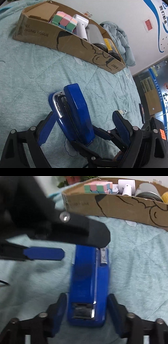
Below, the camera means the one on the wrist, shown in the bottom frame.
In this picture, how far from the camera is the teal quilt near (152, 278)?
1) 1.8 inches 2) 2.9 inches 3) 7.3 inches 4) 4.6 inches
4) 4.6 inches
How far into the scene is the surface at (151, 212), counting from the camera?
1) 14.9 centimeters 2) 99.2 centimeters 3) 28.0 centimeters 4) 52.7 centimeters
1) 14.9 centimeters
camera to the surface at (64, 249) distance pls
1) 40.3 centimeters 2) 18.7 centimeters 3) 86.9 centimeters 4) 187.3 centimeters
2) 18.7 centimeters
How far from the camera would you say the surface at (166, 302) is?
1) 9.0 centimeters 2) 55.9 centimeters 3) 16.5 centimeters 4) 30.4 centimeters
1) 9.0 centimeters
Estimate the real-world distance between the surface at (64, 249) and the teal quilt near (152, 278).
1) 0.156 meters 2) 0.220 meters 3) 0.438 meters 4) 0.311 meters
1) 0.156 meters
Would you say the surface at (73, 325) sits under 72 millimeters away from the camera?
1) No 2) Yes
1) No
